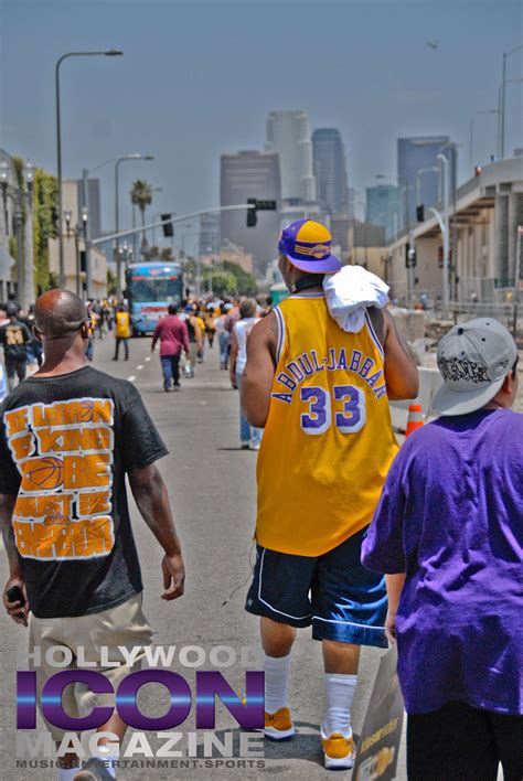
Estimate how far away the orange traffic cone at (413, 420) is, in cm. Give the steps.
Opposite edges: (411, 403), (407, 437)
Actual size ≈ 30.8 cm
Size in pixels = √((411 − 407)² + (437 − 403)²) = 34 px
Focal length ≈ 1290 px
Depth = focal length × actual size ÷ size in pixels = 1290 × 30.8 ÷ 34 = 1168.6 cm
